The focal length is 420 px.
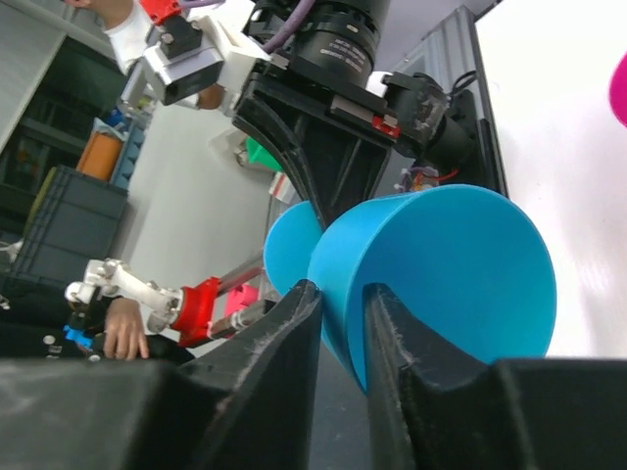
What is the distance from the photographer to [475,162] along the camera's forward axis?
20.94 inches

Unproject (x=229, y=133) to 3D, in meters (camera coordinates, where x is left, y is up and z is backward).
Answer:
(0.575, 0.708, -3.002)

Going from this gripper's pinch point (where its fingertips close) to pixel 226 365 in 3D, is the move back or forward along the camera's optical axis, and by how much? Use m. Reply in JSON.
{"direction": "back", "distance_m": 0.076}

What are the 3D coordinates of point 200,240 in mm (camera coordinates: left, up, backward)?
(685, -32, -2658)

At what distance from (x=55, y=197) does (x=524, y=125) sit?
2.285 meters

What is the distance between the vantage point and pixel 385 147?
0.921 ft

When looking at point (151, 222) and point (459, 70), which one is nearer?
point (459, 70)

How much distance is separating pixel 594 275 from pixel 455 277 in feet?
0.995

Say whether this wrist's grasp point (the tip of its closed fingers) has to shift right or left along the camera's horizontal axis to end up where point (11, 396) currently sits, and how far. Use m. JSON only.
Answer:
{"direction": "left", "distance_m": 0.034}

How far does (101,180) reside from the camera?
2358 mm

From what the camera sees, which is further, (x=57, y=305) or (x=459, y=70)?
(x=57, y=305)

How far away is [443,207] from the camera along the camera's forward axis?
13.9 centimetres

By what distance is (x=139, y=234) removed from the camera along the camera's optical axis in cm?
246.9

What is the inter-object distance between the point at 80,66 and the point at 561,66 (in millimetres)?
3407

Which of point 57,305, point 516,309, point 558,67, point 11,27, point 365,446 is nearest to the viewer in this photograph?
point 516,309

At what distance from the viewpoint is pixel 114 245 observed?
7.778 feet

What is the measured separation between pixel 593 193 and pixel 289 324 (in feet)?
1.373

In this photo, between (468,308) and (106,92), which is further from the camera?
(106,92)

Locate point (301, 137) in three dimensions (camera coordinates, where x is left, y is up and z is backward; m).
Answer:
(0.007, 0.061, -0.266)

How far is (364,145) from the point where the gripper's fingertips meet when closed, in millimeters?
155

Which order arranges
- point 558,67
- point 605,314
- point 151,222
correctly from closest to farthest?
point 605,314 → point 558,67 → point 151,222

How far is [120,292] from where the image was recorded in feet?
3.530

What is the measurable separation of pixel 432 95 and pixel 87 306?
3.143ft

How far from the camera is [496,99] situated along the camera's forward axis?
54.7 cm

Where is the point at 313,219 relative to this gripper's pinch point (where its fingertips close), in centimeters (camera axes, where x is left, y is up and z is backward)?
(1.0, 2.8, -13.6)

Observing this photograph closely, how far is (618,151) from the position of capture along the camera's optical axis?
38.9cm

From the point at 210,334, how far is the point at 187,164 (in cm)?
198.1
